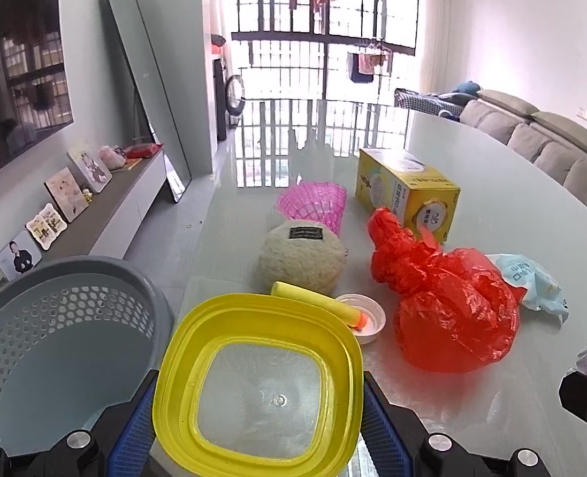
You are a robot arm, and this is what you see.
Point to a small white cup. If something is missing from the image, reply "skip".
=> (x=361, y=316)
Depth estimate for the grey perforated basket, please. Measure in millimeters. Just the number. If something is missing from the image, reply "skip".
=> 311
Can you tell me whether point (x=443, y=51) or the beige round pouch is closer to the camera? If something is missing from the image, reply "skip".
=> beige round pouch
